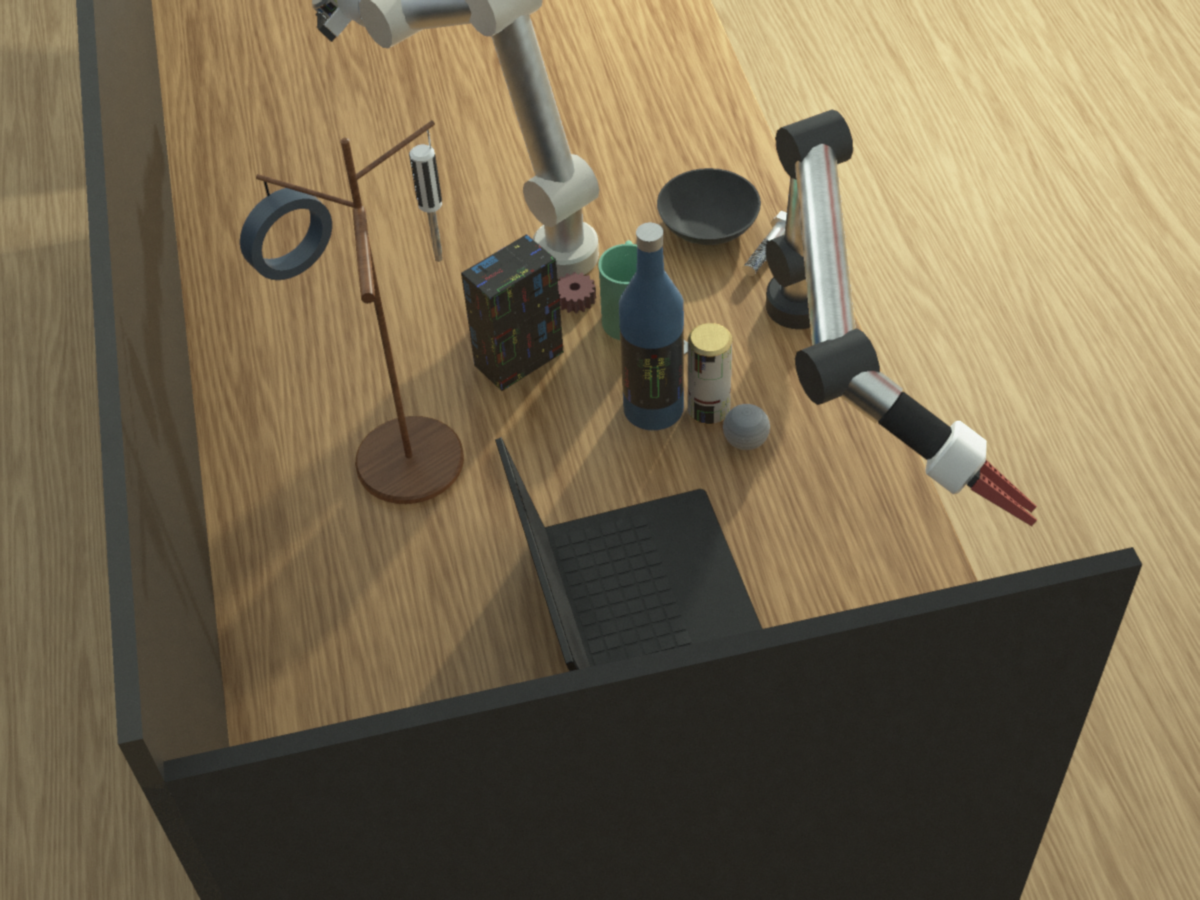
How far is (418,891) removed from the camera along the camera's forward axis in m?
1.654

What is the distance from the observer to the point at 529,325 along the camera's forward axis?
6.832 feet

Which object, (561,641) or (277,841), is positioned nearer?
(277,841)

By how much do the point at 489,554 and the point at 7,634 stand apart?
1.237 metres

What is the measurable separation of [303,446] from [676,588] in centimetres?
51.4

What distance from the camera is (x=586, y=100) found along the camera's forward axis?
2486mm

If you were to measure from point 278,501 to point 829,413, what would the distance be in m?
0.686

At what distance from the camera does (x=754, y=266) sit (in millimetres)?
2221

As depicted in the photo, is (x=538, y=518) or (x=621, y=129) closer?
(x=538, y=518)

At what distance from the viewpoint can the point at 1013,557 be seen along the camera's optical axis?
2846 millimetres

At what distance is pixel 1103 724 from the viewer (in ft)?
8.656

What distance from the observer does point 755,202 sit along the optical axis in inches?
89.96

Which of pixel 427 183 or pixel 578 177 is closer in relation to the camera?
pixel 427 183

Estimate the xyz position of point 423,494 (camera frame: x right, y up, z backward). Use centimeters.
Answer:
(-21.2, -5.3, -201.3)

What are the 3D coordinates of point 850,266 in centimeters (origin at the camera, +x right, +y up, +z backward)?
(49.3, 36.1, -329.9)

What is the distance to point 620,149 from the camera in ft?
7.918

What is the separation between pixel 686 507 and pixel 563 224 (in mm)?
445
